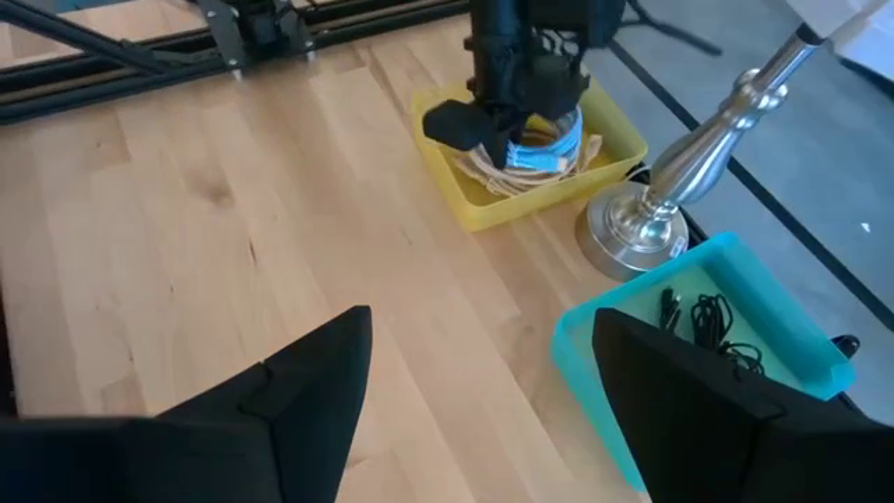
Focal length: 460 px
Q1. Should the jaws be shifted right to match up with the coil seen at (548, 150)? (yes/no)
A1. yes

Q2. What is the fingertip distance to the bin seen at (461, 203)? In inches, please. Use a full sentence.
A2. The gap between the jaw tips and the bin seen at (461, 203) is about 17 inches.

Q3. In the direction the gripper is pointing, how far off is the coil seen at (548, 150)? In inches, please. Use a full sentence.
A3. Projected onto the approach axis, the distance from the fingertips to the coil seen at (548, 150) comes to 17 inches.

